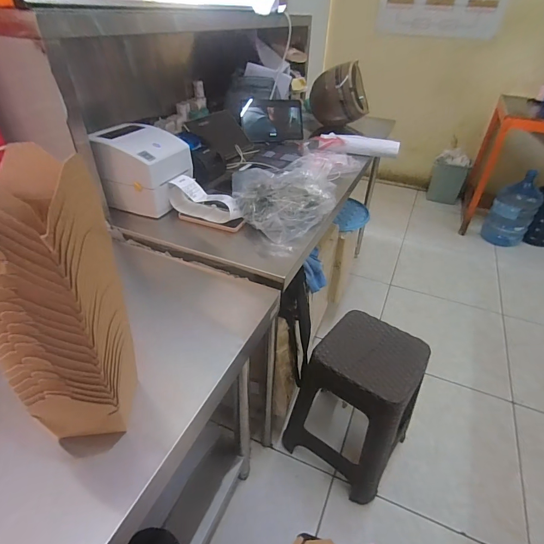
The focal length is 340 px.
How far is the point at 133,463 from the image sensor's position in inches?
16.65

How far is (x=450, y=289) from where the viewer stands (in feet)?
6.737

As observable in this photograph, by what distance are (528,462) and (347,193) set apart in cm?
115.6

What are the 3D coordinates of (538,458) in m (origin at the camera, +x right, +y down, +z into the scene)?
(0.964, 0.677, 1.203)

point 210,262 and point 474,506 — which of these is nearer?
point 210,262

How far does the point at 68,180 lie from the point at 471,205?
9.000 ft

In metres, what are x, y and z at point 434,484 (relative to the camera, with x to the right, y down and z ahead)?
(0.565, 0.742, 1.151)

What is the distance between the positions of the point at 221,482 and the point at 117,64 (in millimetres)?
1738

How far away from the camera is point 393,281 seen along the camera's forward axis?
2154 mm

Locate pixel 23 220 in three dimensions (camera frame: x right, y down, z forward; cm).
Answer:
(-19.2, -3.9, 26.9)

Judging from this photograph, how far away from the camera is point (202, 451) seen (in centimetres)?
100.0

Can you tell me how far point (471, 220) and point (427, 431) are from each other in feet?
5.828

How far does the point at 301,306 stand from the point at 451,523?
859mm

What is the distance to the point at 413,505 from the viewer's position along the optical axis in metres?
1.099

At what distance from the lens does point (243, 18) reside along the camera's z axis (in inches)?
50.13

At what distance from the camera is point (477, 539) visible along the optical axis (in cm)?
100.9

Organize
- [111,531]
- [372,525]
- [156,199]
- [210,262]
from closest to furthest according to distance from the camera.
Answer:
[111,531], [210,262], [156,199], [372,525]

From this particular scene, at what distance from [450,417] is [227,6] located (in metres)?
1.690

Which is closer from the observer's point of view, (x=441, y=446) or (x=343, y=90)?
(x=441, y=446)

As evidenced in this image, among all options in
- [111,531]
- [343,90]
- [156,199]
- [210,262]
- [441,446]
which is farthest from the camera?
[343,90]

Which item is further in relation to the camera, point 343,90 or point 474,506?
point 343,90

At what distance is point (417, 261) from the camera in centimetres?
231.0

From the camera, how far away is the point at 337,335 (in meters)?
1.028
